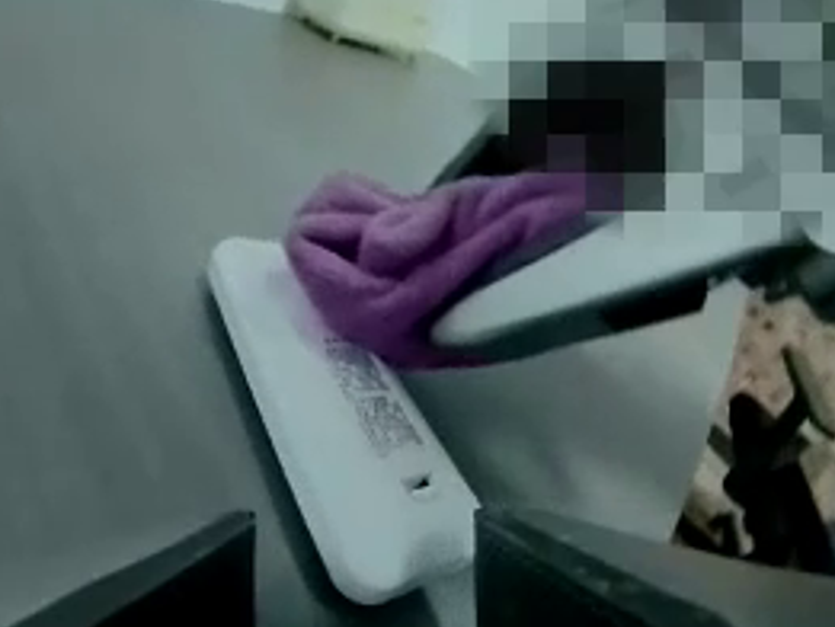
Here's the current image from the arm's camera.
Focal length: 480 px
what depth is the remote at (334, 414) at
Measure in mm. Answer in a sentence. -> Along the camera's viewing axis, the remote at (334, 414) is 128mm out.
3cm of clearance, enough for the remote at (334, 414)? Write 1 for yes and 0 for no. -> 0
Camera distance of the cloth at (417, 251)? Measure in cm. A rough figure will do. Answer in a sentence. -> The z-distance from the camera to the cloth at (417, 251) is 13cm.
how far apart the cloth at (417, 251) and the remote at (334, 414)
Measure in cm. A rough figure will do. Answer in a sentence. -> The cloth at (417, 251) and the remote at (334, 414) are 5cm apart.
